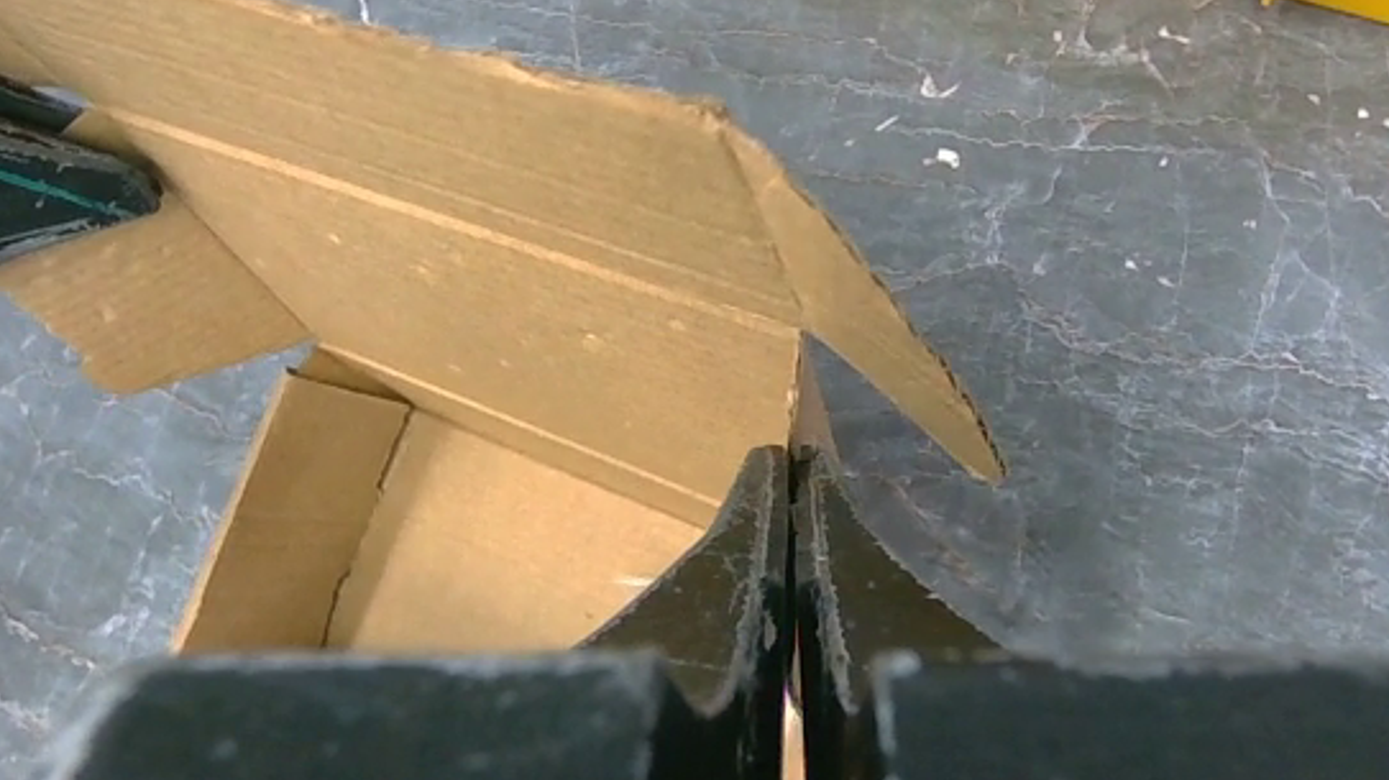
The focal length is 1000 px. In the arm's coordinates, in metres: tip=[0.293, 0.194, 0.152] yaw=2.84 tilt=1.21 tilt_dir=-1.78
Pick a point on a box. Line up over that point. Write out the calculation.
Box: at (477, 251)
Spot straight below the gripper: (917, 570)
Gap right in the image ≈ -0.058 m
Gap up in the image ≈ 0.044 m
Image right, in the arm's axes = (cos(yaw), sin(yaw)) = (cos(2.84), sin(2.84)) = (-0.955, 0.297)
Image up, in the arm's axes = (-sin(yaw), cos(yaw)) = (-0.297, -0.955)
Move = gap right × image right + gap up × image up = -0.058 × (-0.955, 0.297) + 0.044 × (-0.297, -0.955) = (0.042, -0.059) m
Goal = tip + move = (0.293, 0.194) + (0.042, -0.059) = (0.335, 0.135) m
Distance to move = √(0.042² + (-0.059)²) = 0.072 m
Lined up before the move (within 0.02 m)? 0.072 ≥ 0.02, so no
